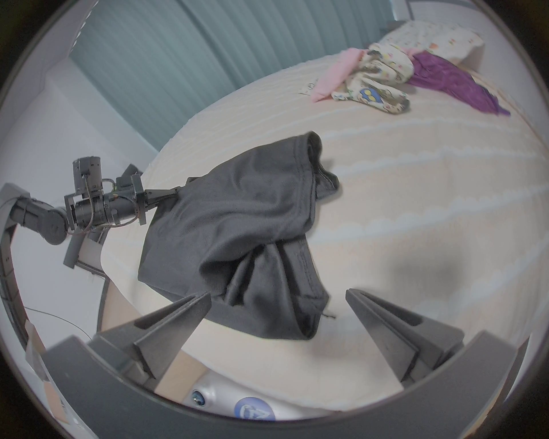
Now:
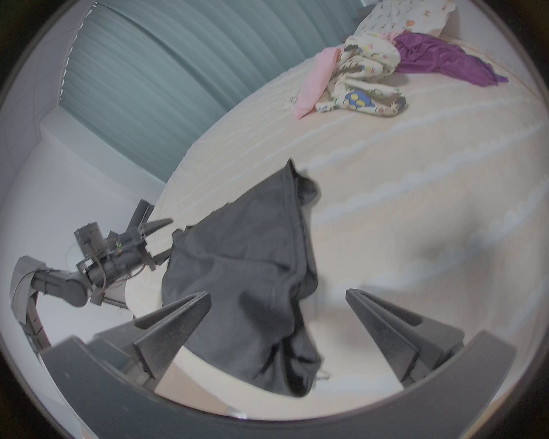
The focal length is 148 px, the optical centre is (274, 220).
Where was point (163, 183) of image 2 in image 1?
[155, 150]
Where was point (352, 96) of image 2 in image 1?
[366, 92]
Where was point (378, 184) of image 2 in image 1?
[378, 156]
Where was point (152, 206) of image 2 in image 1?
[140, 172]
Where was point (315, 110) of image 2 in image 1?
[330, 97]
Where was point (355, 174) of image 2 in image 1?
[359, 147]
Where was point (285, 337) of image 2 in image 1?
[289, 272]
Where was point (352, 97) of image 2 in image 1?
[366, 92]
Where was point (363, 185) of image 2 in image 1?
[365, 155]
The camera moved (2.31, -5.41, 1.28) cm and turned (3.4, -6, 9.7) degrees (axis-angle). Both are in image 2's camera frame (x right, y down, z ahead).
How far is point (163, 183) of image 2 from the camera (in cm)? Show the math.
Match in image 1: (155, 150)
Lens distortion: too large to triangulate
Depth by eye ≈ 209.6 cm
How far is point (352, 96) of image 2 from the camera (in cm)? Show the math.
Match in image 1: (366, 92)
Lens distortion: too large to triangulate
Depth by eye ≈ 17.1 cm
